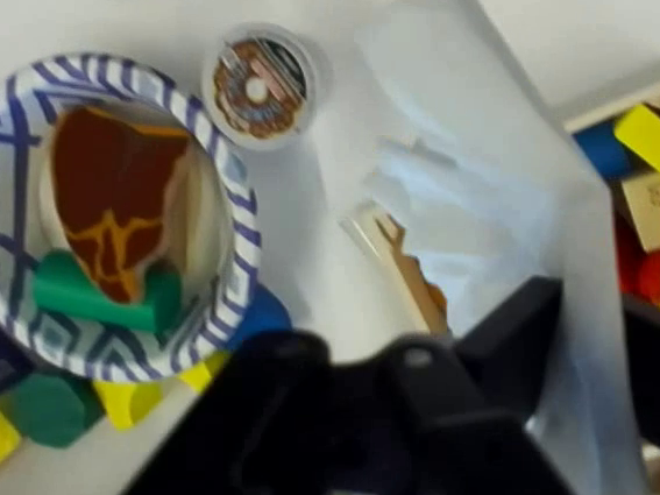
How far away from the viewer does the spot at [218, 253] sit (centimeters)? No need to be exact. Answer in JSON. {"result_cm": 39}
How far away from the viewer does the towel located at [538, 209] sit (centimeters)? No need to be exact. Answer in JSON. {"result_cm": 16}
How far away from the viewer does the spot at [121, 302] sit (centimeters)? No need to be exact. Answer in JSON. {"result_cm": 38}
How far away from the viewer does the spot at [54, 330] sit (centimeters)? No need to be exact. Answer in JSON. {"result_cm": 41}
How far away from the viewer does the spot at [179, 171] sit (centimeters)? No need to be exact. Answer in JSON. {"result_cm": 38}
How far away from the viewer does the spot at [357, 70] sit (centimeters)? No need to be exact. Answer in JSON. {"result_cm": 37}
